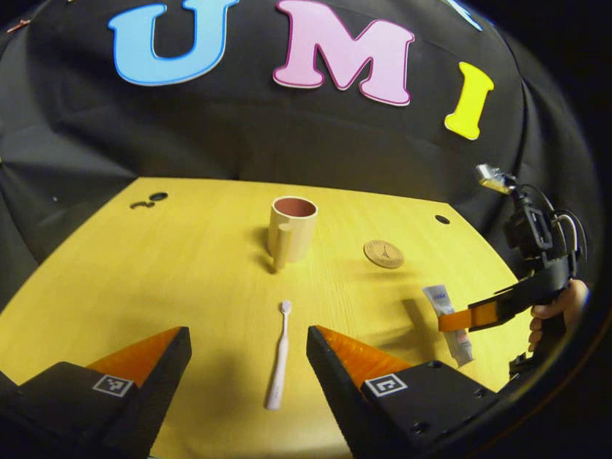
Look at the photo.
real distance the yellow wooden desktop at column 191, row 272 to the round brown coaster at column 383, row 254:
37.2 cm
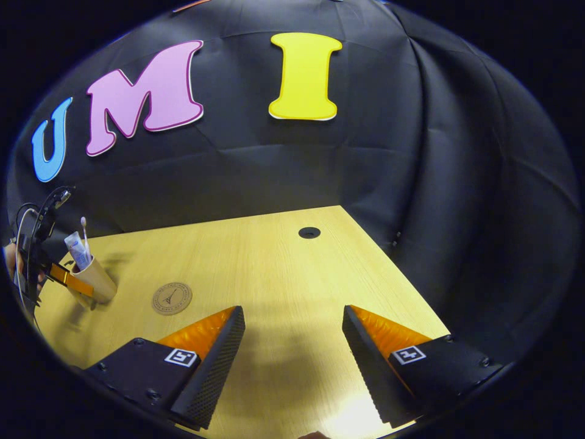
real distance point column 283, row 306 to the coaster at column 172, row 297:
20.7 cm
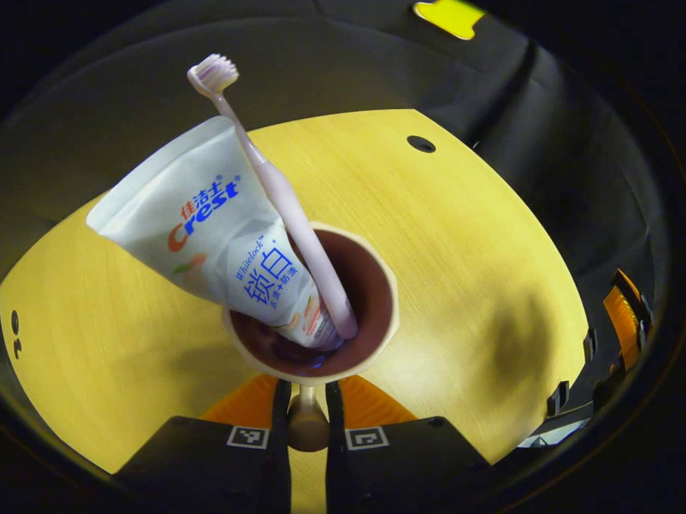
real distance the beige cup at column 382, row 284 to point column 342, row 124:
37.1 cm
